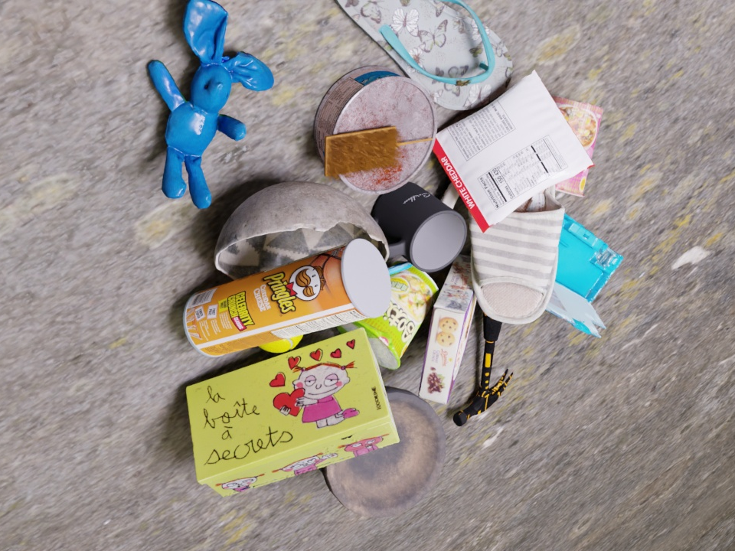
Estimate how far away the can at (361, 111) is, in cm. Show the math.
Edges: (374, 65), (374, 194)
Actual size across the view ≈ 14.0 cm
Size in pixels = 194 - 65 = 129 px
Focal length ≈ 700 px
Depth = focal length × actual size / size in pixels = 700 × 14.0 / 129 = 76.0 cm
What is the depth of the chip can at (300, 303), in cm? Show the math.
Edges: (183, 323), (388, 272)
Actual size across the view ≈ 21.2 cm
Size in pixels = √((388 - 183)² + (323 - 272)²) = 211 px
Depth = focal length × actual size / size in pixels = 700 × 21.2 / 211 = 70.3 cm
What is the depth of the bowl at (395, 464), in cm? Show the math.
Edges: (431, 407), (352, 511)
Actual size across the view ≈ 16.5 cm
Size in pixels = √((431 - 352)² + (511 - 407)²) = 131 px
Depth = focal length × actual size / size in pixels = 700 × 16.5 / 131 = 88.2 cm
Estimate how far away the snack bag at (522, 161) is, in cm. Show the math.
Edges: (454, 185), (564, 117)
Actual size across the view ≈ 14.8 cm
Size in pixels = √((564 - 454)² + (185 - 117)²) = 129 px
Depth = focal length × actual size / size in pixels = 700 × 14.8 / 129 = 80.3 cm
